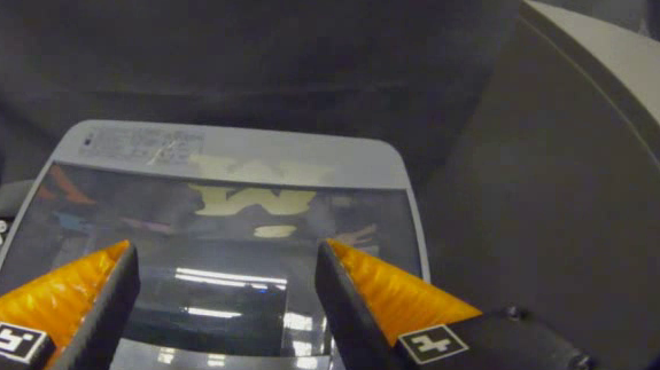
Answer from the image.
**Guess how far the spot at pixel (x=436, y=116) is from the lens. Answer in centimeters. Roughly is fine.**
84

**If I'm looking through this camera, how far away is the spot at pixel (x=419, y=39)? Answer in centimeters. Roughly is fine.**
64

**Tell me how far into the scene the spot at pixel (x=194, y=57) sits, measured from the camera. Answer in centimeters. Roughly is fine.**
57

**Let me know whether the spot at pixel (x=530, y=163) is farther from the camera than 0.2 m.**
yes

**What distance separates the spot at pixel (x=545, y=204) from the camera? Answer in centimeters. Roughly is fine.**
26

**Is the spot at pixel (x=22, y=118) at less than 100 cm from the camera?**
yes

